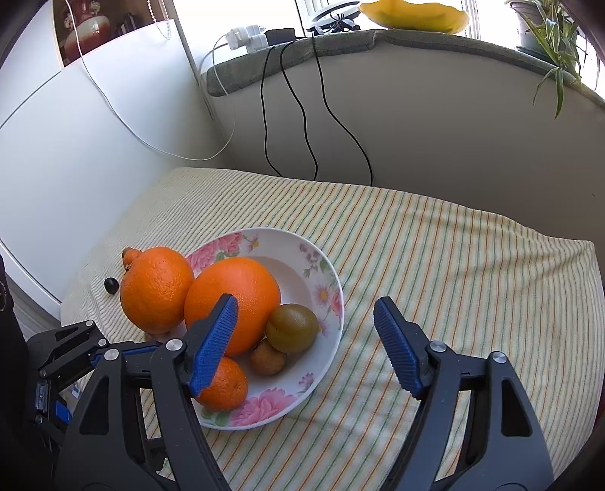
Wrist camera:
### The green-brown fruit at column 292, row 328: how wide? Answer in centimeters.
3.1 centimetres.

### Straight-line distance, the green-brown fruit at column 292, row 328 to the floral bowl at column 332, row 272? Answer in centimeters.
5.5 centimetres.

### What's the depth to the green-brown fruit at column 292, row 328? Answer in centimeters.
13.3 centimetres.

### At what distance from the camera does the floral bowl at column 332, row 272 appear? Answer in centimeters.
16.9 centimetres.

